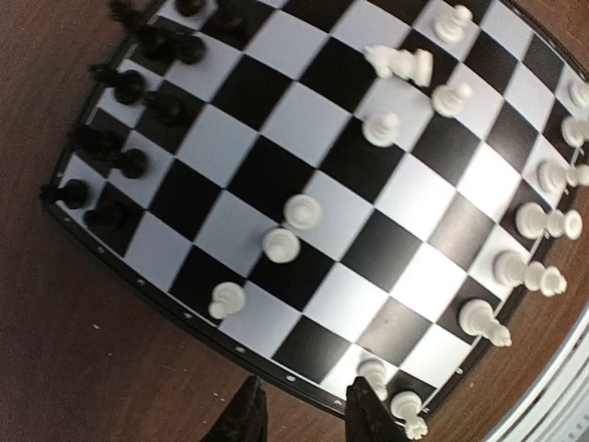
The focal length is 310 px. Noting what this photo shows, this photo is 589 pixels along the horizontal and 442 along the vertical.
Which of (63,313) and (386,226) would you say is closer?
(386,226)

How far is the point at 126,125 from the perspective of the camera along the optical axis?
143 millimetres

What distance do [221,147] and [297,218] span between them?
1.99 inches

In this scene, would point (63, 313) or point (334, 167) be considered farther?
point (63, 313)

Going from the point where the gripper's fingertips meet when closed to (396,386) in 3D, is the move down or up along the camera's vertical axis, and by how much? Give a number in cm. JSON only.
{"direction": "down", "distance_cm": 3.5}

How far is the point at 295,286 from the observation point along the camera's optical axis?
14.9 centimetres

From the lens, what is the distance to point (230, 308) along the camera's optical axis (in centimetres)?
13.8

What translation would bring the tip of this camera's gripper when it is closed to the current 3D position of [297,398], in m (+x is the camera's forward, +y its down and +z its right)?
(0.065, 0.042, -0.004)

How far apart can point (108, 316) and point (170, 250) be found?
0.079 metres

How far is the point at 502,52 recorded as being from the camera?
13.4cm

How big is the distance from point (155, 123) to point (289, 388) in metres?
0.158

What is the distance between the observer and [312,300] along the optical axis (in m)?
0.150

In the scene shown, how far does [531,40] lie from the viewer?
13.2 cm

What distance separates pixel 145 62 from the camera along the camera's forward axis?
139 millimetres

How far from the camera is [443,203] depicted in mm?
143

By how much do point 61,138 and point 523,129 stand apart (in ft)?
0.949

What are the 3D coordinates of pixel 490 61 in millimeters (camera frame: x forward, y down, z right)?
(135, -94, 105)

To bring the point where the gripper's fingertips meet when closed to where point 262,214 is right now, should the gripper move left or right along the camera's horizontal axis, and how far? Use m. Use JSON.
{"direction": "left", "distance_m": 0.020}

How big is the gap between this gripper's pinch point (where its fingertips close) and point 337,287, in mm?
63

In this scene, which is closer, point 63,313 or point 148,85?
point 148,85

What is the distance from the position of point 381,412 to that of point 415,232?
0.095m

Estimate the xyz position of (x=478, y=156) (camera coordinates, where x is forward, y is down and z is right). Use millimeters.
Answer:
(140, -38, 91)

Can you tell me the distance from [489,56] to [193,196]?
178 mm

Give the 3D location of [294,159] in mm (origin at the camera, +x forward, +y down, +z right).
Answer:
(143, -33, -4)

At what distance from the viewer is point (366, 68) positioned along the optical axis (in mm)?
137
